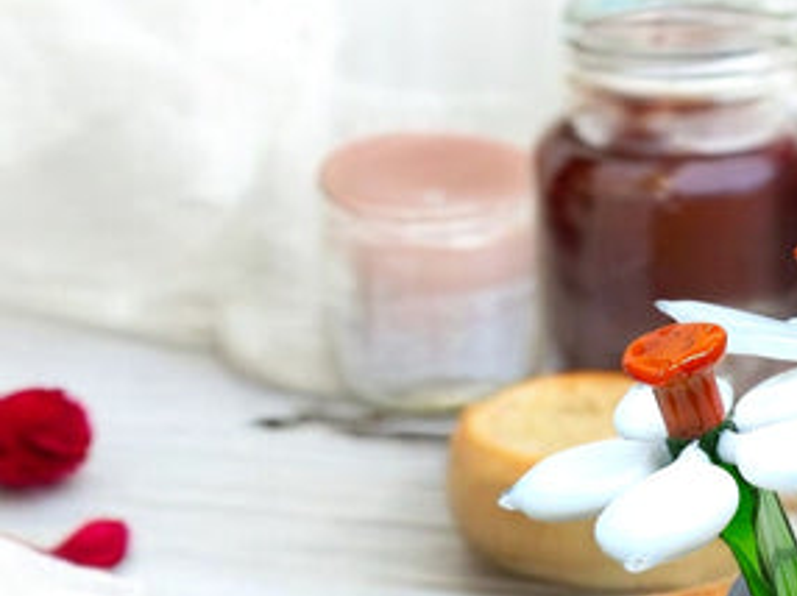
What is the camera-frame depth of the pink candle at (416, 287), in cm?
166.5
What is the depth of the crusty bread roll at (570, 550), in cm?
151.0
